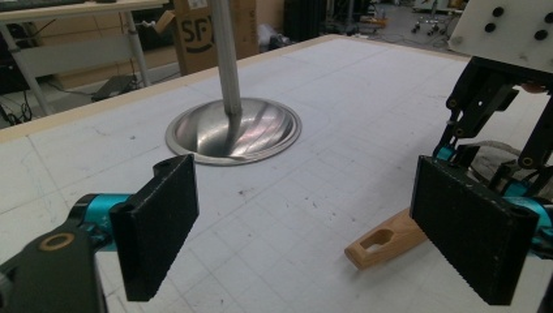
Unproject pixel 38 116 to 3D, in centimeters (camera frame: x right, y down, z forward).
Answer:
(-142.8, -23.9, 168.2)

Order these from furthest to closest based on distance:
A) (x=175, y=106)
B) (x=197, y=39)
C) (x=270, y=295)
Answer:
(x=197, y=39), (x=175, y=106), (x=270, y=295)

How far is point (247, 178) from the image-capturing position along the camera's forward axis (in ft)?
0.815

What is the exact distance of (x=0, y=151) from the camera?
289mm

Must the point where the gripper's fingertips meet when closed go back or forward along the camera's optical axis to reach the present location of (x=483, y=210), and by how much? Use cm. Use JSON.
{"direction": "back", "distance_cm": 4.5}

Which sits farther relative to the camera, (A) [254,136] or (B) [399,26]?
(B) [399,26]

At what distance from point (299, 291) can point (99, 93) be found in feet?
7.281

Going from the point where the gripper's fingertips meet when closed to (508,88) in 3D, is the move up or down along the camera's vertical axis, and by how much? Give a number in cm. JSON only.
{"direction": "up", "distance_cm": 5.4}

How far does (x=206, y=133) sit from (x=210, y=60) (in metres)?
1.728

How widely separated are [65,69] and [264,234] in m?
1.924

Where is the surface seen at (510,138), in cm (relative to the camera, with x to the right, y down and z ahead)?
(24.3, -1.8, 29.2)

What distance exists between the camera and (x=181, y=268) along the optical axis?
178 millimetres

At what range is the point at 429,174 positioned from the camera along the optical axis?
9.1 centimetres

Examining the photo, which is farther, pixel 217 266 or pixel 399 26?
pixel 399 26

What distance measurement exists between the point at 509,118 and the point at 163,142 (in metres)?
0.394

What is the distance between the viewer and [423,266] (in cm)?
17.5

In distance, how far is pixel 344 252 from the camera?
0.170 m

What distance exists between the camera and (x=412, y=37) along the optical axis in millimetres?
3276

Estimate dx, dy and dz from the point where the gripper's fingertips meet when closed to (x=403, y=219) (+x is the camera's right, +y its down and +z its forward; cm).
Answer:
(7.2, 3.3, 6.9)

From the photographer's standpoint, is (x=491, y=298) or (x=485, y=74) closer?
(x=491, y=298)

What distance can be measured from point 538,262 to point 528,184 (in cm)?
4.9

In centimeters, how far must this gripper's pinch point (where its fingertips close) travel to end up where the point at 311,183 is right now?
13.0

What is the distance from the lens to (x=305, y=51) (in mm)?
566

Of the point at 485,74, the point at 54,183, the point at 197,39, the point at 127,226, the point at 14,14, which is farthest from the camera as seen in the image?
the point at 197,39

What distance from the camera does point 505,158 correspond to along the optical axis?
0.851ft

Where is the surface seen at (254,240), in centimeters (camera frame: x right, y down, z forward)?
(-1.5, 5.8, 19.4)

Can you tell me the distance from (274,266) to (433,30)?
4135 mm
